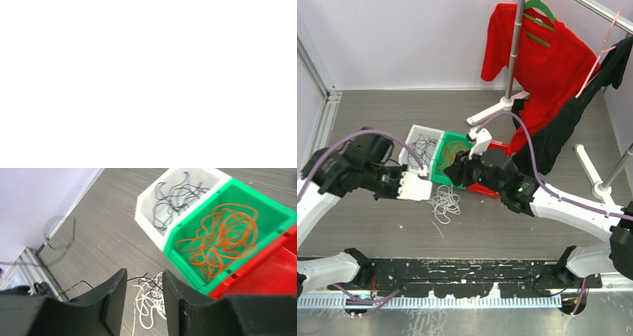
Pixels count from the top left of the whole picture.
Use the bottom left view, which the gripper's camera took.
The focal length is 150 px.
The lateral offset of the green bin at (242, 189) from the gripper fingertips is 0.16 m to the right.
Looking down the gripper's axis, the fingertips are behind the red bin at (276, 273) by 0.06 m.
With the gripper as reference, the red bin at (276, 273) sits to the right.
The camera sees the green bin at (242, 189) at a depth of 0.25 m.
